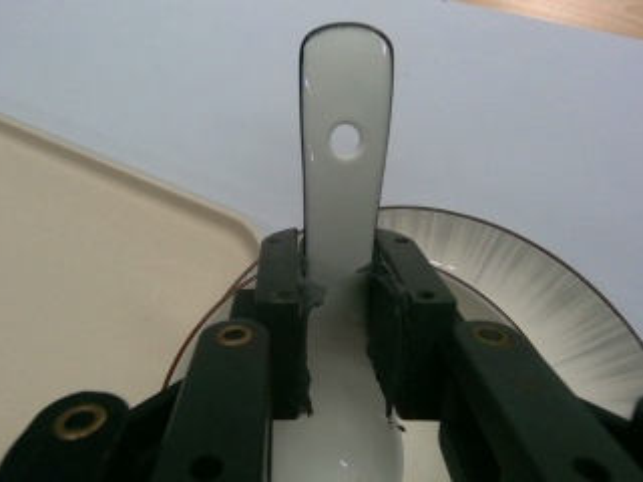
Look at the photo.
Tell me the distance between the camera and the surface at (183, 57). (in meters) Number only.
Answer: 0.305
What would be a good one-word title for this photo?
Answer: Grasp
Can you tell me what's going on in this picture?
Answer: A dark two-fingered gripper is holding a white spoon-like utensil with a hole in its handle above some round dishware, with a beige tray to the left.
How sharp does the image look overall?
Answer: Fairly clear, slightly soft
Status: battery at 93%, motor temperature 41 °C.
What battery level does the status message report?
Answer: The battery is at 93%.
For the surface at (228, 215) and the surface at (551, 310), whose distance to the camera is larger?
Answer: surface at (228, 215)
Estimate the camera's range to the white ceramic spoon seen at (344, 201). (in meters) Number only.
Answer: 0.090
